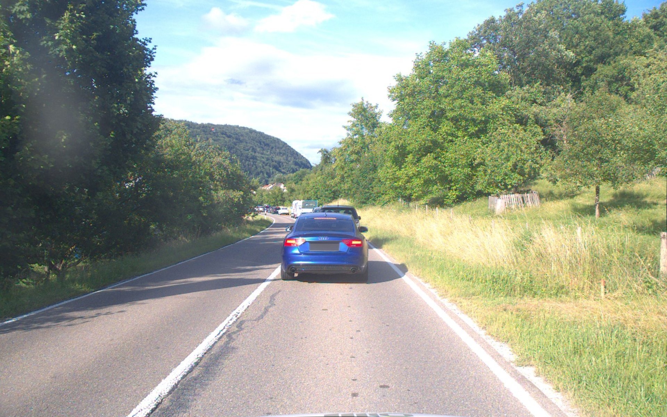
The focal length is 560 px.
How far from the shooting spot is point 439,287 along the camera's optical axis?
10.8 metres

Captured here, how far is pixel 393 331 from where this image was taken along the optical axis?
6907 millimetres

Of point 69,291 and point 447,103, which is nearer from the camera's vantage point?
point 69,291

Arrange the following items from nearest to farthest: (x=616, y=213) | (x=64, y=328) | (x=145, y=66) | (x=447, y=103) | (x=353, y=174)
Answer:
(x=64, y=328)
(x=145, y=66)
(x=616, y=213)
(x=447, y=103)
(x=353, y=174)

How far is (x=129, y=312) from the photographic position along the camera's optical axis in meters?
8.06

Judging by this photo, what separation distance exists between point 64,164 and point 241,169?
36946 millimetres

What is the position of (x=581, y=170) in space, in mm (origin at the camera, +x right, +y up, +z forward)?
(9470, 1301, 21916)

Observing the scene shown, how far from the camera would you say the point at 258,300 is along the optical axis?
9.16 meters

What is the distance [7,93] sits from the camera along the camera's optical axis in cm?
965

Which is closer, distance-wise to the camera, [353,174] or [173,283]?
[173,283]

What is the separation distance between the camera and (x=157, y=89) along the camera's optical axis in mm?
14298

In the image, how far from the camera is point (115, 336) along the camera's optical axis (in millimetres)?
6406

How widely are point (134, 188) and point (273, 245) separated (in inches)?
239

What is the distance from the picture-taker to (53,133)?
421 inches

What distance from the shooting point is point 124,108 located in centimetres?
1274

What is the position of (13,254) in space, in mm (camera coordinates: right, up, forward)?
(-5980, -860, 10296)

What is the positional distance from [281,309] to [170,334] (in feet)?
6.50

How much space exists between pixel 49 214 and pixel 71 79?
4.31 m

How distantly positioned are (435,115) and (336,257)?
30.6 meters

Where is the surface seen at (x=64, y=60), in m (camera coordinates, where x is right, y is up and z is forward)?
(-5.69, 2.84, 11.62)

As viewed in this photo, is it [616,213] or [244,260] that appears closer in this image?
[244,260]

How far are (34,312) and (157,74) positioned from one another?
789 cm

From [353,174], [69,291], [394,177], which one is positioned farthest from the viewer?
[353,174]
